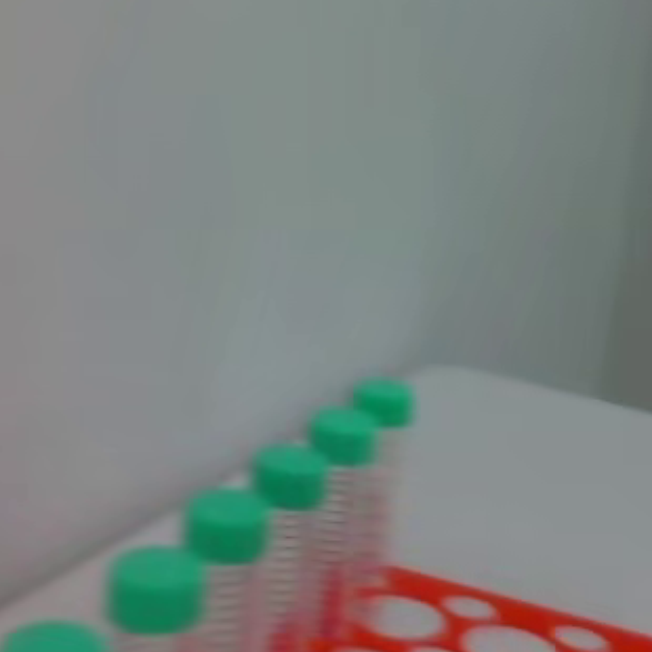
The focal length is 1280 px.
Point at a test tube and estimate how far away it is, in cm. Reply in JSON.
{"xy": [156, 583], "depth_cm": 28.7}
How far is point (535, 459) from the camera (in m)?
0.715
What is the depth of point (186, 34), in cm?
54.2
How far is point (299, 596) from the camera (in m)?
0.375
